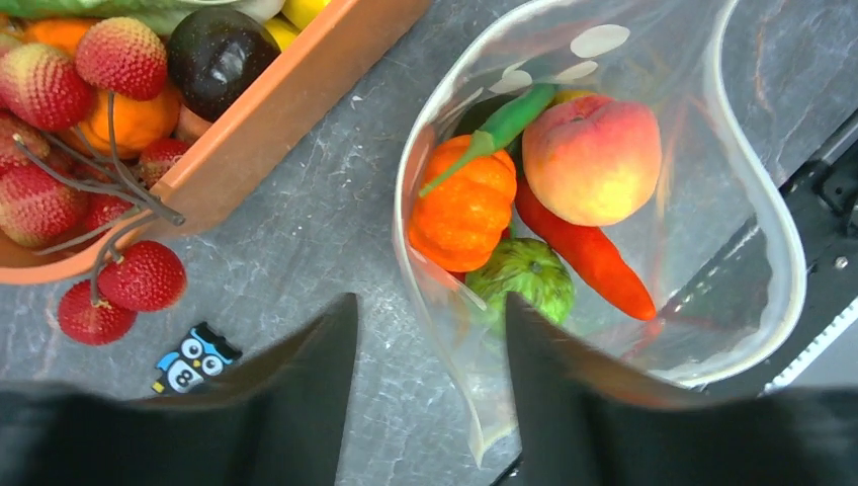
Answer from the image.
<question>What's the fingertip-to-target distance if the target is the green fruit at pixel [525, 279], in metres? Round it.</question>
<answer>About 0.14 metres</answer>
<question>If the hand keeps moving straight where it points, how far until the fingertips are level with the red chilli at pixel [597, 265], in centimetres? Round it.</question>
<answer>About 8 centimetres</answer>
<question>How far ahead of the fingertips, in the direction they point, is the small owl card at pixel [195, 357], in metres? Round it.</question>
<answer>About 0.09 metres</answer>
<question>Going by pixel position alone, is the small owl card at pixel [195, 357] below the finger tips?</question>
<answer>Yes</answer>
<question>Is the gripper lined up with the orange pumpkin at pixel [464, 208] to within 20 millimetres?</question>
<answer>No</answer>
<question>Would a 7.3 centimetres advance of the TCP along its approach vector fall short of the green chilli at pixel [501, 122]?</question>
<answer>Yes</answer>
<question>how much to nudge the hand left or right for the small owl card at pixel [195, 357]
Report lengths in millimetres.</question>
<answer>Left by 208 millimetres</answer>
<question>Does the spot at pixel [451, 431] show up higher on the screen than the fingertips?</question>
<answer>No</answer>
